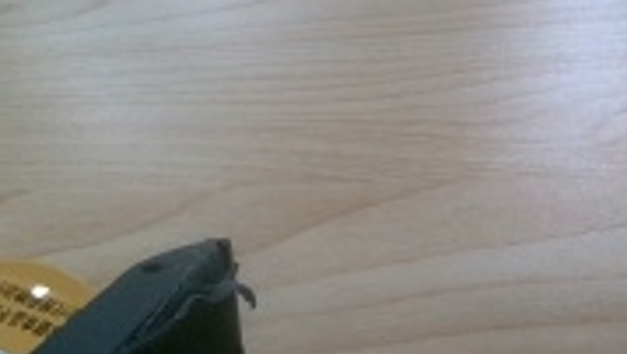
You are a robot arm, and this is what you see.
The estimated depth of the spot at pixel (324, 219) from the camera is 176 mm.
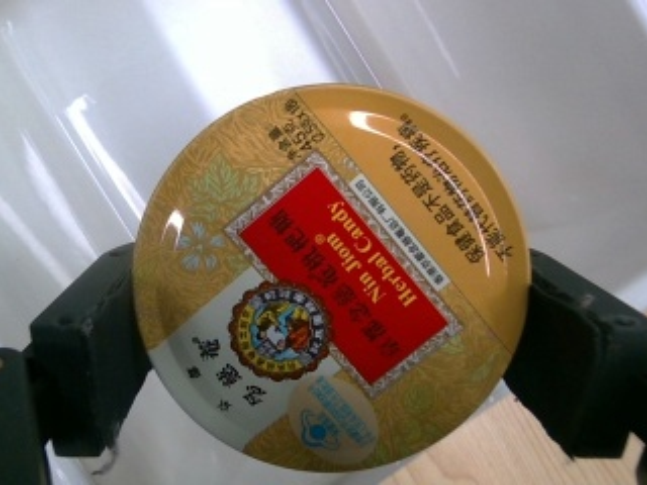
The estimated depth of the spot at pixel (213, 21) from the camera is 217 mm.
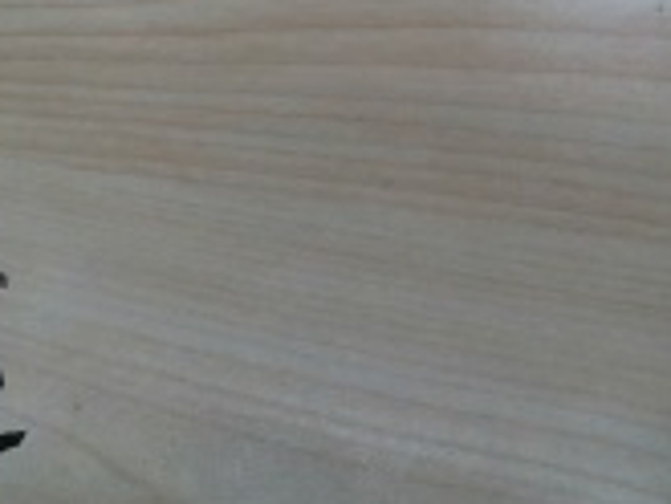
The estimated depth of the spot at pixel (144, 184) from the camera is 141 mm.
